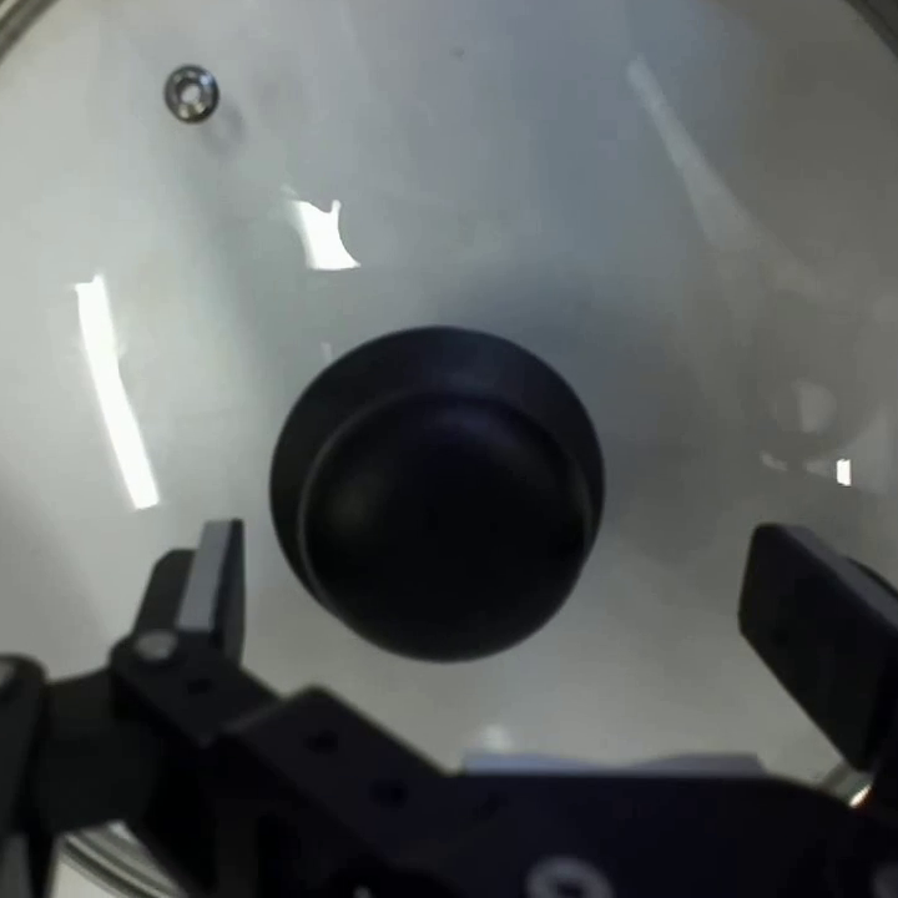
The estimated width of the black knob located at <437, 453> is 6 cm.
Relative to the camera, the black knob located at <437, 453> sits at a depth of 15 cm.
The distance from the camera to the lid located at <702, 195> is 18 cm.
